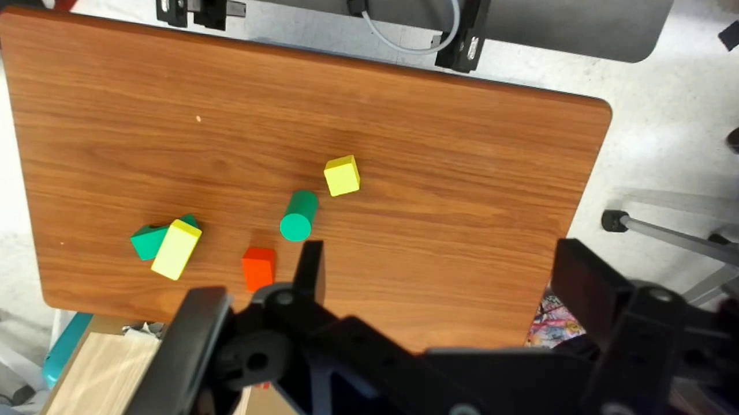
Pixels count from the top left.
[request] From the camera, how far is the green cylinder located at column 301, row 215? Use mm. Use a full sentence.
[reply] The estimated depth of the green cylinder located at column 301, row 215 from the camera is 394 mm.
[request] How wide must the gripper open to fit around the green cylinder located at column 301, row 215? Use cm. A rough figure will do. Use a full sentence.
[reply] Edge to edge, the green cylinder located at column 301, row 215 spans 3 cm.
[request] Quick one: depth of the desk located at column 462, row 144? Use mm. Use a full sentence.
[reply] From where the picture was taken, the desk located at column 462, row 144 is about 427 mm away.
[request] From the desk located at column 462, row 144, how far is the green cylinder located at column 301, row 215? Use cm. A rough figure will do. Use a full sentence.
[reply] The estimated distance from the green cylinder located at column 301, row 215 to the desk located at column 462, row 144 is 18 cm.
